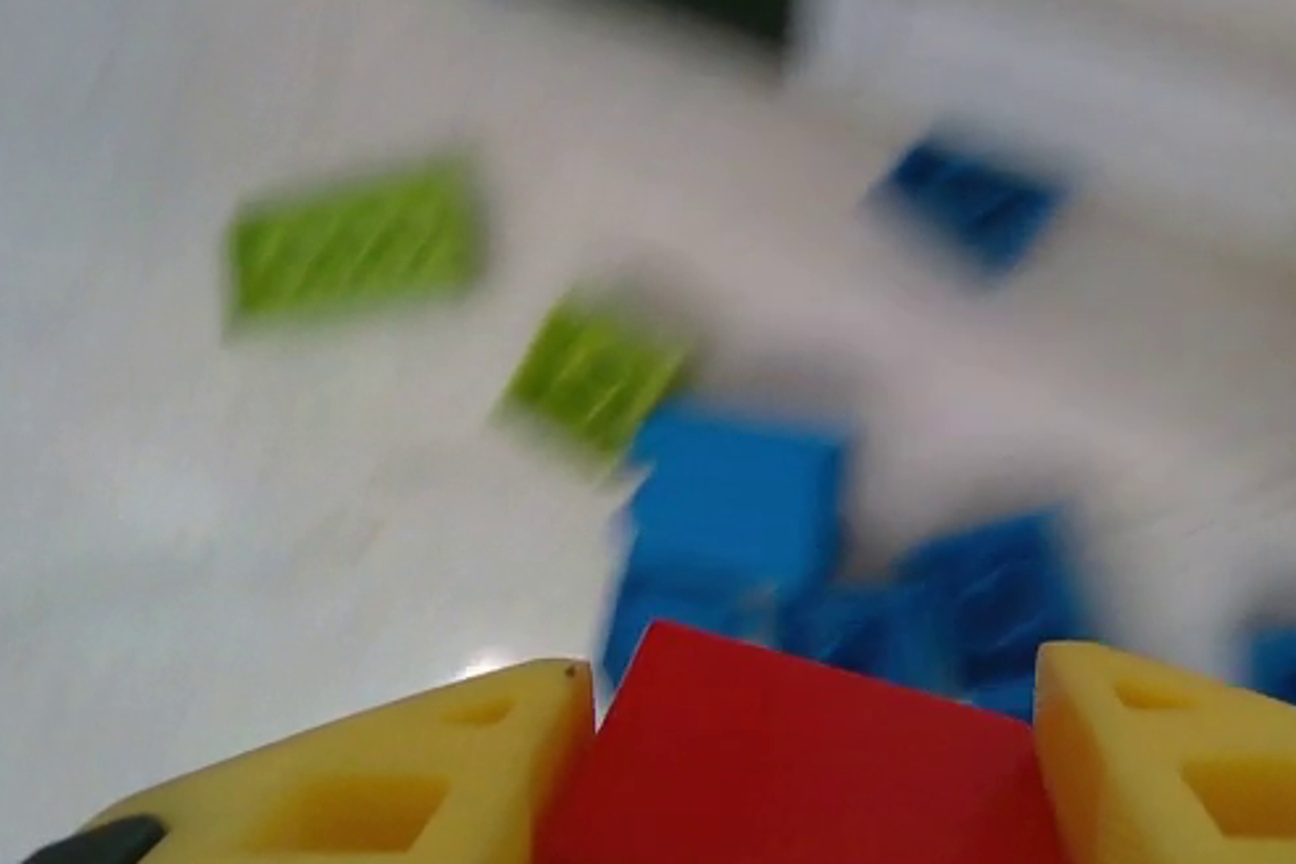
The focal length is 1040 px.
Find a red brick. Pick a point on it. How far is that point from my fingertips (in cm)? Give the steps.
Where the fingertips would meet: pixel (807, 702), depth ≈ 9.3 cm
Red brick: pixel (791, 810), depth ≈ 7.7 cm
Forward = object depth - fingertip depth = 7.7 - 9.3 = -1.6 cm
Right of the fingertips ≈ -0.1 cm
Down from the fingertips ≈ 0.2 cm
Distance = √(forward² + right² + down²) = √((-1.6)² + (-0.1)² + 0.2²) = 1.6 cm
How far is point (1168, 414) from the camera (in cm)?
22.3
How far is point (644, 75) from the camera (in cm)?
25.8
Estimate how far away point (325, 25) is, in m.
0.28
